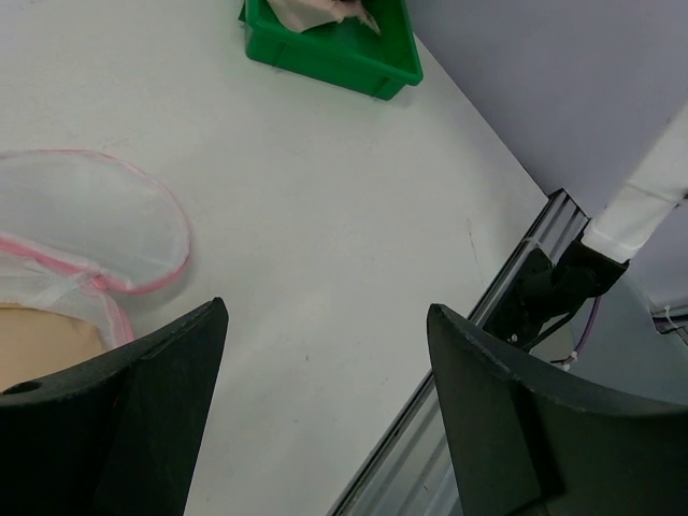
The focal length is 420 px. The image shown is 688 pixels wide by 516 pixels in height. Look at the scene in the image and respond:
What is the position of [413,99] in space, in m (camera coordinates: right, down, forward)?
(0.111, -0.253, 0.658)

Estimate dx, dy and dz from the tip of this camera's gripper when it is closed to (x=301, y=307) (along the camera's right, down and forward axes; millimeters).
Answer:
(-36, 31, 282)

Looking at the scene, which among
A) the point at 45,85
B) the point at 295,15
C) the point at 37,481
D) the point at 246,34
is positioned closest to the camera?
the point at 37,481

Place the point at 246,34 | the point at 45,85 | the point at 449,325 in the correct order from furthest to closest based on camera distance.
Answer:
1. the point at 246,34
2. the point at 45,85
3. the point at 449,325

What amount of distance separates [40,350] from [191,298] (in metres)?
0.140

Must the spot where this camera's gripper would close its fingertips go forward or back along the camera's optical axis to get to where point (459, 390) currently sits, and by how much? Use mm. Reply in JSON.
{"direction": "back", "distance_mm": 38}

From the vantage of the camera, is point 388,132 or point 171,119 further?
point 388,132

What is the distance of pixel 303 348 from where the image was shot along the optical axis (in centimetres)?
41.6

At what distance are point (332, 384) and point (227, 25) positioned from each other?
452mm

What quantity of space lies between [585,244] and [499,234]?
0.168 metres

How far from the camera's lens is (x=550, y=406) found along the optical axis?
63mm

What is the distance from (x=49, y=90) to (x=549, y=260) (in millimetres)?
680

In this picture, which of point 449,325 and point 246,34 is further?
point 246,34

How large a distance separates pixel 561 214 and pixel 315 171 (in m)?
0.480

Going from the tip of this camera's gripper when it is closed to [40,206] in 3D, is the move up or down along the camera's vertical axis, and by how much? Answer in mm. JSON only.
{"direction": "up", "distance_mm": 63}

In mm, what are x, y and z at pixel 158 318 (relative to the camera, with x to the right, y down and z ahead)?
(-159, 50, 361)

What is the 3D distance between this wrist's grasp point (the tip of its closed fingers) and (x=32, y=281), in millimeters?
232

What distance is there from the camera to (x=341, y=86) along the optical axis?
0.582 m

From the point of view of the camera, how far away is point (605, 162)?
27.66 inches

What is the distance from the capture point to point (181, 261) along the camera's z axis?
356 millimetres

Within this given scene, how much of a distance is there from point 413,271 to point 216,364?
0.405 metres

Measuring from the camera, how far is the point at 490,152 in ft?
2.330

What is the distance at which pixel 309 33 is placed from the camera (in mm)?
592

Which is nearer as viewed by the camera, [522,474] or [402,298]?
[522,474]

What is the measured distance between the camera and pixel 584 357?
624 mm

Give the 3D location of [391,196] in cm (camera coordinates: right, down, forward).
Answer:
(6.5, -8.5, 55.4)

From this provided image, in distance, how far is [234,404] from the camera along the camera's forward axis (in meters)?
0.366
